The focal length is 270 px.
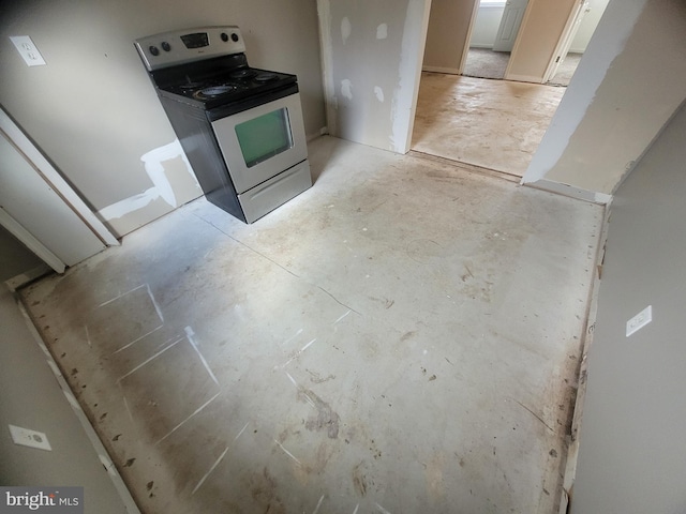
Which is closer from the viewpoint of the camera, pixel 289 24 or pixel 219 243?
pixel 219 243

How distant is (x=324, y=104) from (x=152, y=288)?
2.51 meters

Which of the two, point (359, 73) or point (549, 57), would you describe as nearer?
point (359, 73)

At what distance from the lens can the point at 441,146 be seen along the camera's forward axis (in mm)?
2742

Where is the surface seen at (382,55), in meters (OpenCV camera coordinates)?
(0.33, -1.70, 2.26)

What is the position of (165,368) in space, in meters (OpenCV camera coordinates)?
(-0.83, 0.53, 1.26)

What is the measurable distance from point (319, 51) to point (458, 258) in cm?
241

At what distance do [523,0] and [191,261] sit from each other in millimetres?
6981

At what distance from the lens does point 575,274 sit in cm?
150

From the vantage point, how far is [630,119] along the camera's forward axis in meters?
1.56

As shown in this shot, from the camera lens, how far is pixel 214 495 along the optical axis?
94cm

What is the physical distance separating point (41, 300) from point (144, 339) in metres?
0.80

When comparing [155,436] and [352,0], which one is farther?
[352,0]

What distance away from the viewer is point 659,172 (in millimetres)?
1293

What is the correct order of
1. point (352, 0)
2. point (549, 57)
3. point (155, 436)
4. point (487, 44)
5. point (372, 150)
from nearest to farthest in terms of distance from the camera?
point (155, 436), point (352, 0), point (372, 150), point (549, 57), point (487, 44)

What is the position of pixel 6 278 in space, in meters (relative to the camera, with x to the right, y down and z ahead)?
(-1.94, 0.13, 1.55)

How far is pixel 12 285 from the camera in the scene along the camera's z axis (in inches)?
61.8

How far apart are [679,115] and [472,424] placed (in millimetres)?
1839

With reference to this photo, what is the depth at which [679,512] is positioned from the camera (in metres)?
0.48

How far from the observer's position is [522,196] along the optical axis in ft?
6.74

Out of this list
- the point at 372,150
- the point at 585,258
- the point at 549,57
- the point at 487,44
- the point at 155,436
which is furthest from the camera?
the point at 487,44

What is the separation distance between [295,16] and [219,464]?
312 centimetres

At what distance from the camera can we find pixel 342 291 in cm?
151
